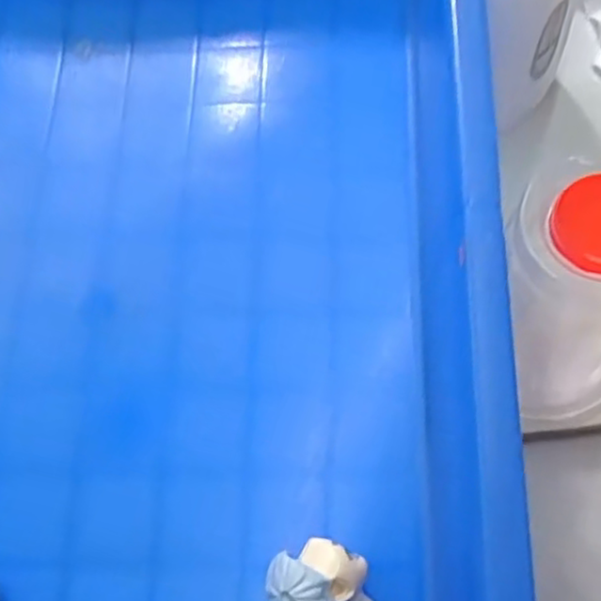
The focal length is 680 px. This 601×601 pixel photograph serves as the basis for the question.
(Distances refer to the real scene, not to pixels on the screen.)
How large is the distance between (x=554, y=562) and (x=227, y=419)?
0.361 ft

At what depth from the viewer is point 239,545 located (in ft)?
0.64

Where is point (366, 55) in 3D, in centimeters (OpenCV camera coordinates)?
(2.6, -9.1, 27.8)

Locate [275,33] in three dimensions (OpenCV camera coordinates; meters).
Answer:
(-0.009, -0.100, 0.282)

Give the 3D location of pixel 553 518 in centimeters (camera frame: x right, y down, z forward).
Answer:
(7.8, 6.7, 19.6)

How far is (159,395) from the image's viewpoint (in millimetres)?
217

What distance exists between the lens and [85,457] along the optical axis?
20.9cm

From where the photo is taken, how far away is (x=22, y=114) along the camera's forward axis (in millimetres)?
268

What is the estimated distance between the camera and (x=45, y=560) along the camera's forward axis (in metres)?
0.20

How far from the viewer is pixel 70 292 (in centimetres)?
23.6

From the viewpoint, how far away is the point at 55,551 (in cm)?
19.7

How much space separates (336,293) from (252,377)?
0.133ft

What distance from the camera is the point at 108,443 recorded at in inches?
8.32

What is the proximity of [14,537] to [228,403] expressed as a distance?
2.99 inches

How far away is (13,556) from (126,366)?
67mm

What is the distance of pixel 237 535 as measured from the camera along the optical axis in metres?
0.20

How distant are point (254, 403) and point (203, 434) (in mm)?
19
